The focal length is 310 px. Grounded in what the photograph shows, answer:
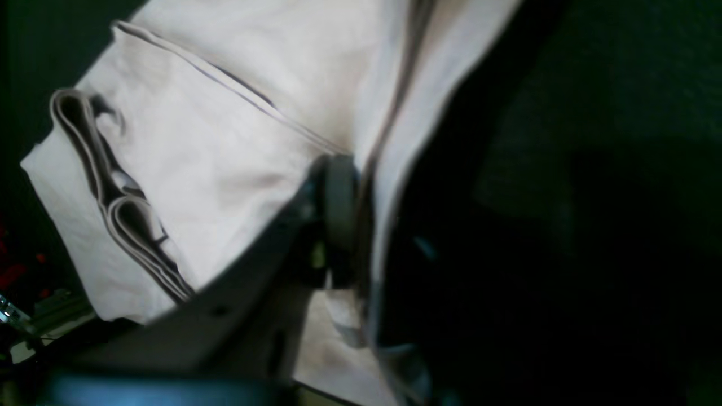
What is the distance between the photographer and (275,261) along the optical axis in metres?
0.071

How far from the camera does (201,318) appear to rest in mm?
55

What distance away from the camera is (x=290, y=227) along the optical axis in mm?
84

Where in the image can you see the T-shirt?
(225,140)

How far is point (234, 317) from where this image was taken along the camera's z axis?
2.16 inches

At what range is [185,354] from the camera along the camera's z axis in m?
0.046

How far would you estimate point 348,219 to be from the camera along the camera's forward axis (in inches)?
3.67
